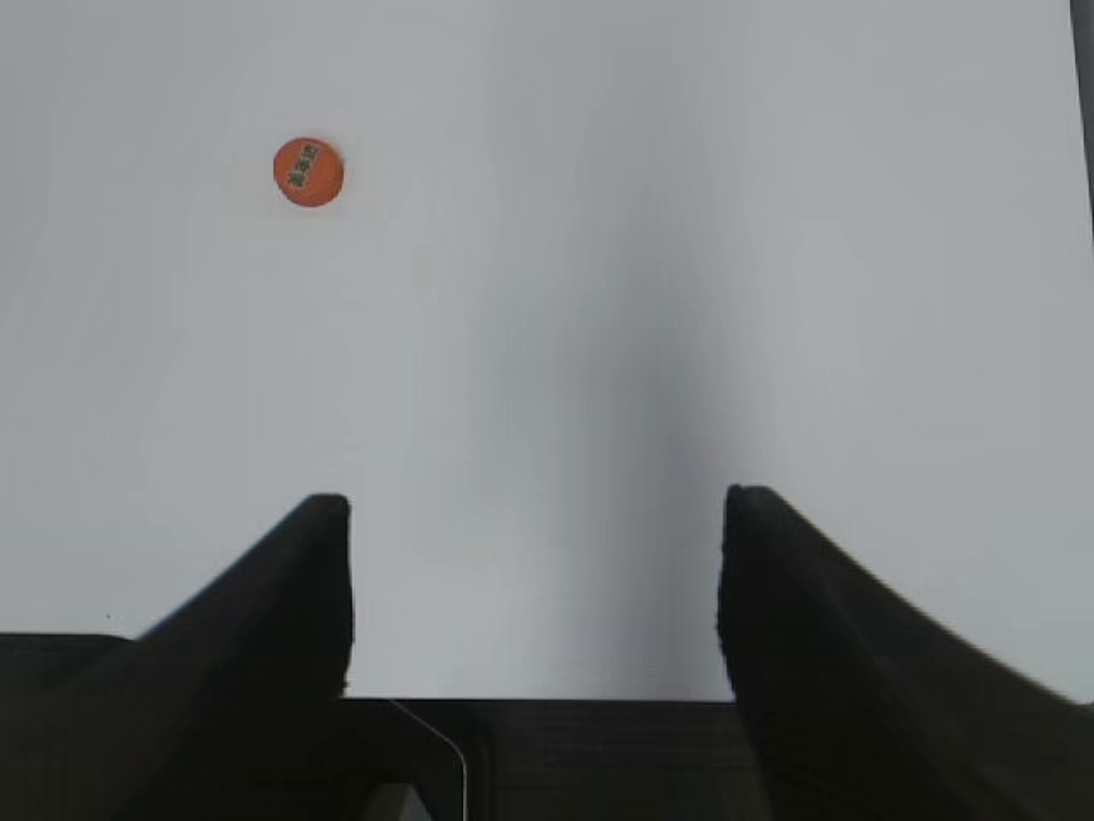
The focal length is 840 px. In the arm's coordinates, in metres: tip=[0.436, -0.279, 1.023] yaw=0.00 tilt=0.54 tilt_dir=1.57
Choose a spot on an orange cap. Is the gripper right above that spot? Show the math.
Orange cap: at (310, 171)
Going straight down, the gripper lands at: (534, 499)
Offset right in the image: about -0.098 m
Offset up in the image: about 0.147 m
Image right, in the arm's axes = (cos(yaw), sin(yaw)) = (cos(0.00), sin(0.00)) = (1.000, 0.000)
Image up, in the arm's axes = (-sin(yaw), cos(yaw)) = (0.000, 1.000)
Move = offset right * image right + offset up * image up = -0.098 * (1.000, 0.000) + 0.147 * (0.000, 1.000) = (-0.098, 0.147) m
New position = tip + move = (0.436, -0.279) + (-0.098, 0.147) = (0.338, -0.132) m
Distance to move = sqrt((-0.098)^2 + 0.147^2) = 0.177 m
Lined up (within 0.02 m)? 0.177 >= 0.02, so no
